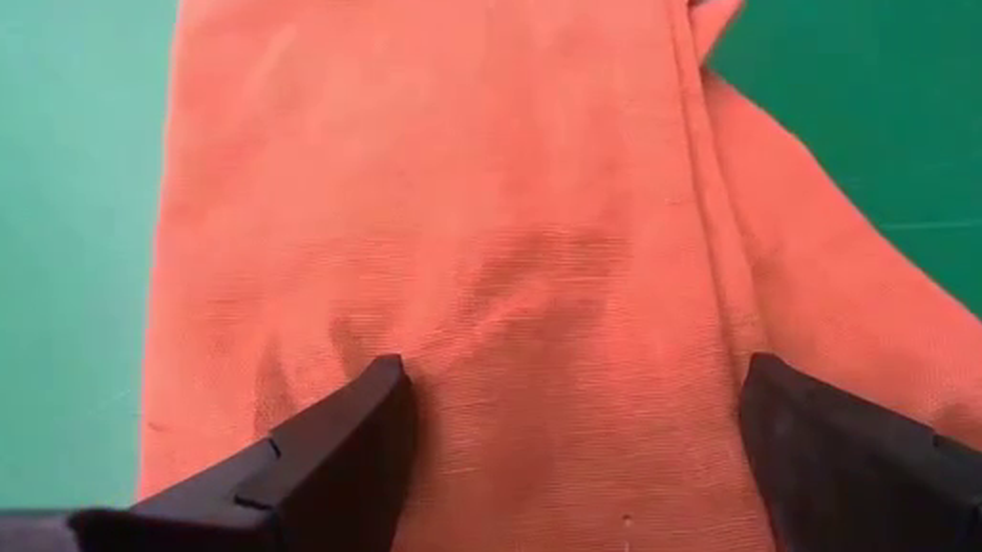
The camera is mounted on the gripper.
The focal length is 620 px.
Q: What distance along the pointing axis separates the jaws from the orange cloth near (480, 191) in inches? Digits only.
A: 1.4
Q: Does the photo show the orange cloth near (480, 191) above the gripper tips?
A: yes
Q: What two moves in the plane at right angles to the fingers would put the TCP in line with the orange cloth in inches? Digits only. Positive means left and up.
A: (+0.7, +1.1)
